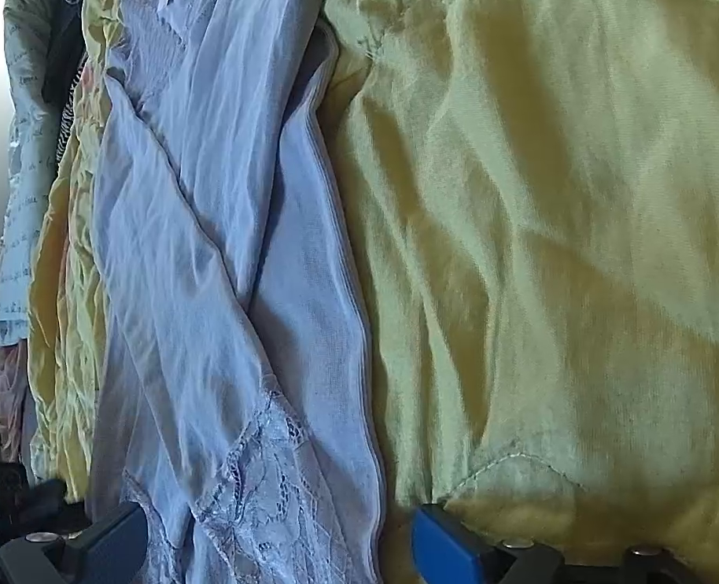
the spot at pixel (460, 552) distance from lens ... 10 centimetres
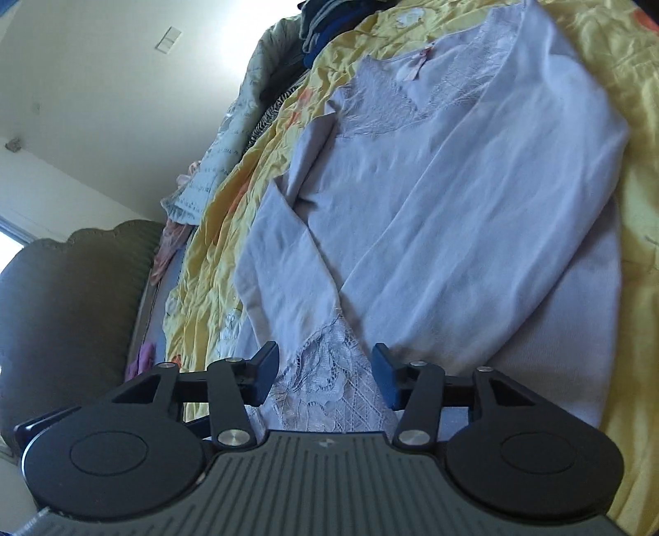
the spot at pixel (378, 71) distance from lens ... 28 centimetres
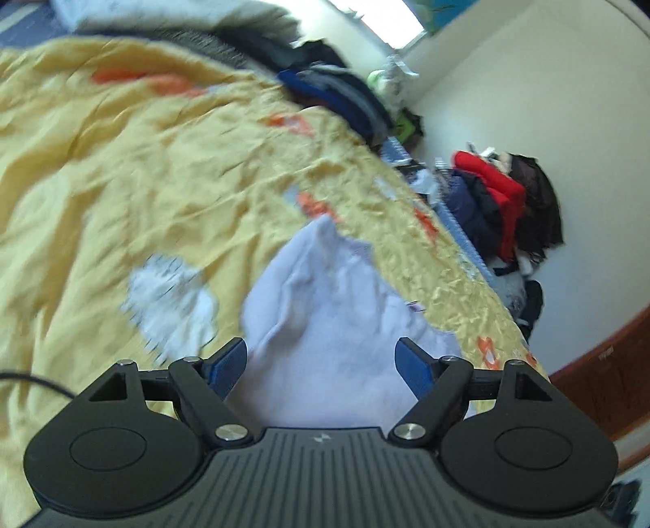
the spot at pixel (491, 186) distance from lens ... 145 centimetres
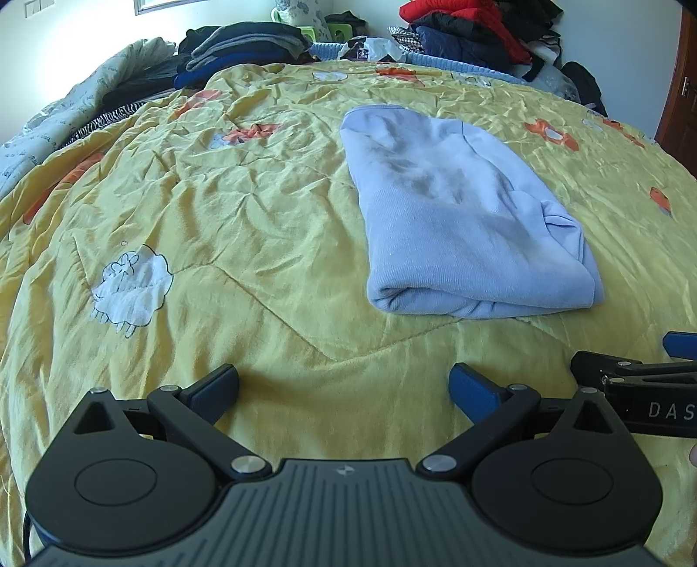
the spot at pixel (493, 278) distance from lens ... 14 centimetres
